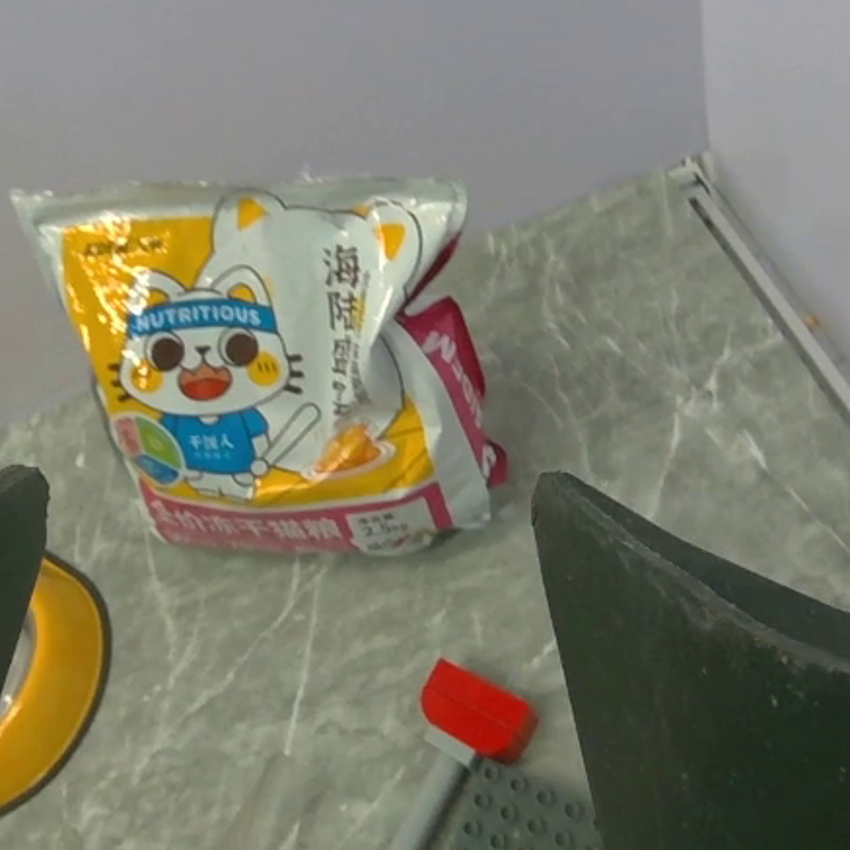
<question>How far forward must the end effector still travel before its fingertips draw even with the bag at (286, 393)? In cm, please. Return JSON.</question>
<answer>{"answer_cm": 26.5}</answer>
